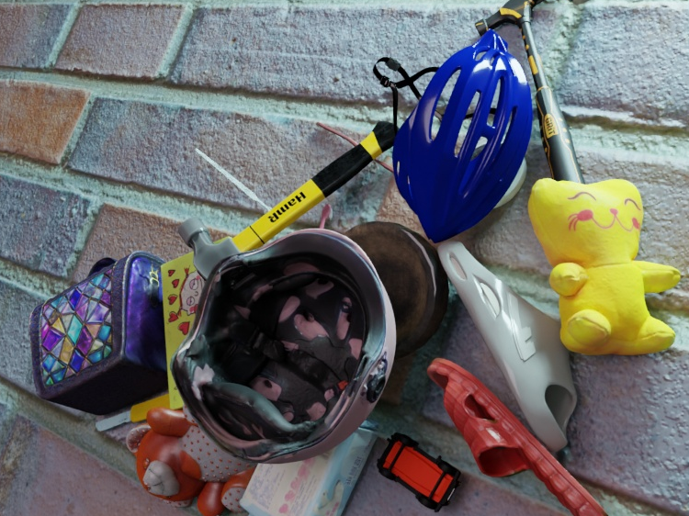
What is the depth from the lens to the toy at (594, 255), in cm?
86.4
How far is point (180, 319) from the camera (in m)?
1.094
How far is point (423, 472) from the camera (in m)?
0.895
